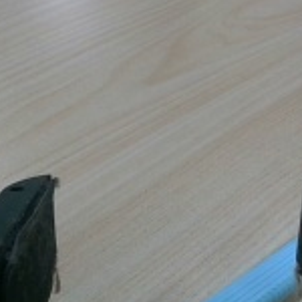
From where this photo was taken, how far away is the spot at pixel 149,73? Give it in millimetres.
228
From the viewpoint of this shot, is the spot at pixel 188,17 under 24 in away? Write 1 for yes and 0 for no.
1
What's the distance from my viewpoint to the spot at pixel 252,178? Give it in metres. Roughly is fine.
0.17
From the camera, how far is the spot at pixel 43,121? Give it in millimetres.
198
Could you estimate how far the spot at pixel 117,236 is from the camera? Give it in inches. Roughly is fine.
6
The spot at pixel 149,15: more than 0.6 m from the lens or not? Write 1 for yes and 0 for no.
0
